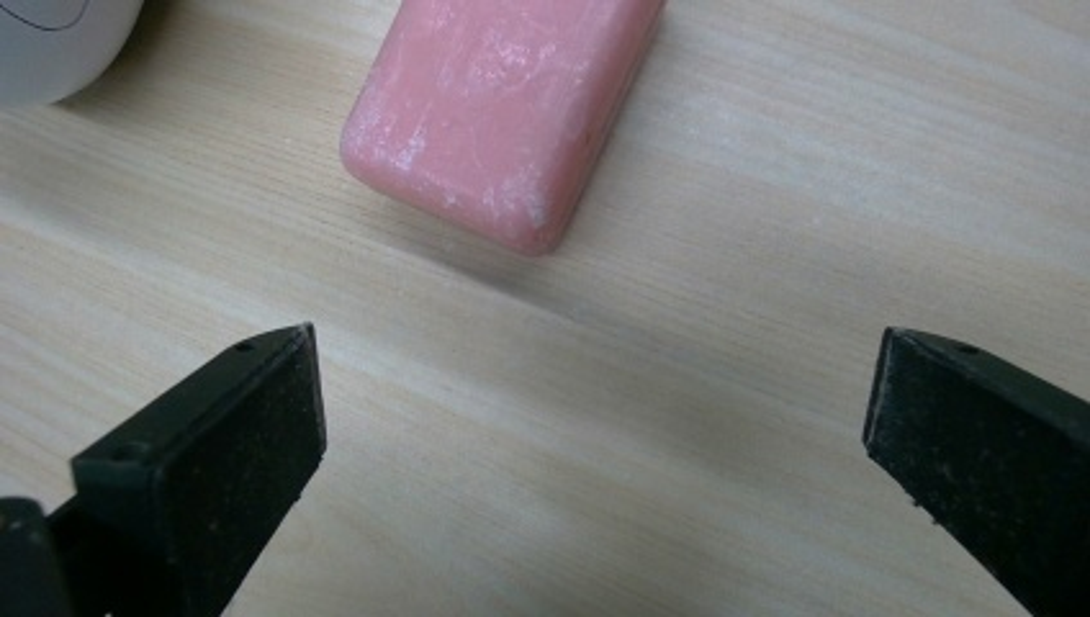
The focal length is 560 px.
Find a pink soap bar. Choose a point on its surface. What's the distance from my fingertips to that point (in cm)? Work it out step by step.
Where the fingertips would meet: pixel (588, 340), depth ~ 11.2 cm
Pink soap bar: pixel (502, 78), depth ~ 11.9 cm
Forward = object depth - fingertip depth = 11.9 - 11.2 = 0.7 cm
Right of the fingertips ~ -1.8 cm
Down from the fingertips ~ -5.6 cm
Total distance = sqrt(forward**2 + right**2 + down**2) = sqrt(0.7**2 + (-1.8)**2 + (-5.6)**2) = 5.9 cm
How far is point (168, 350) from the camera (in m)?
0.163
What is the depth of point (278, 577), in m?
0.154
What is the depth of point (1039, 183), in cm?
12.9
